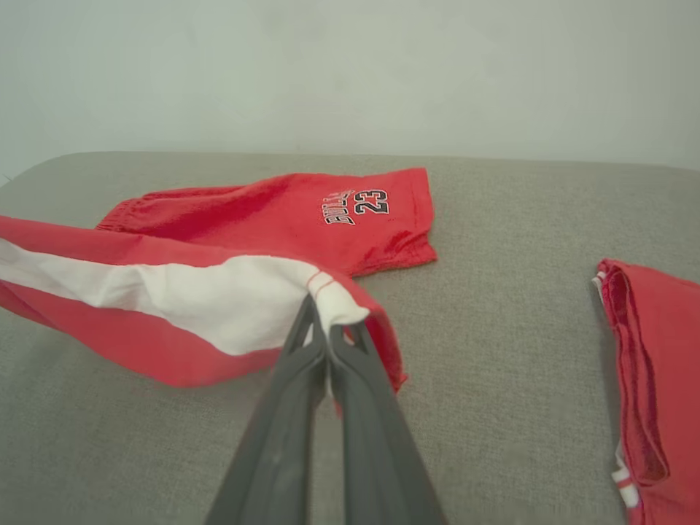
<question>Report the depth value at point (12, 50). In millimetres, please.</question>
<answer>Around 679 millimetres</answer>
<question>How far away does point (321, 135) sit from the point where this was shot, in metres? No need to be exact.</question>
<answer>Around 0.66 metres</answer>
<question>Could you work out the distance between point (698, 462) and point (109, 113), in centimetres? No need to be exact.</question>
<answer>Around 96 centimetres</answer>
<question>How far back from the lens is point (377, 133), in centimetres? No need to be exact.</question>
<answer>Around 63 centimetres</answer>
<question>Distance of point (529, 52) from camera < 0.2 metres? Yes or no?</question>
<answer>No</answer>
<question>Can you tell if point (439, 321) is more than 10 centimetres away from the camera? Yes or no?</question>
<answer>Yes</answer>
